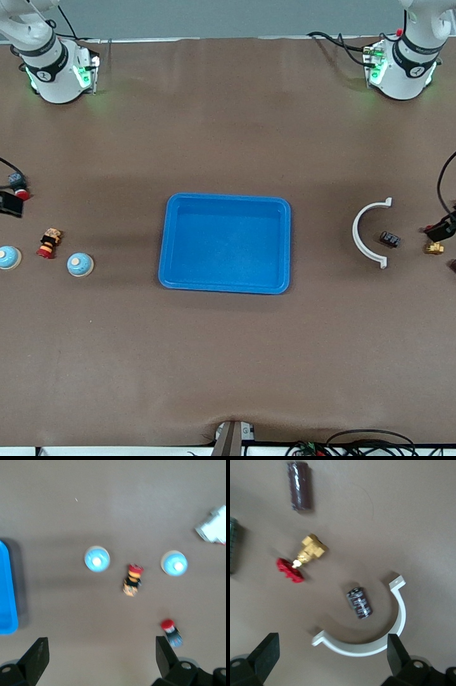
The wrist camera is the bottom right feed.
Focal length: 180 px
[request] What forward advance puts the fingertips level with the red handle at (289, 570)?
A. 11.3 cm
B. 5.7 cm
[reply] A. 11.3 cm
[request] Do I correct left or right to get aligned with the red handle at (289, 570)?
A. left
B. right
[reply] A. left
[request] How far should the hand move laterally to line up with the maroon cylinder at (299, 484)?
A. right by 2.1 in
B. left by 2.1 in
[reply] B. left by 2.1 in
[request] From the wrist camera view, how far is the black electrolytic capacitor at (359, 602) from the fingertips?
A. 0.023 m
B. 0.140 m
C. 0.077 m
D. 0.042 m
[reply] B. 0.140 m
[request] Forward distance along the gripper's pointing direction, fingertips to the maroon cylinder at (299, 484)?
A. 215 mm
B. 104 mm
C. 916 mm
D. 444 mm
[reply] B. 104 mm
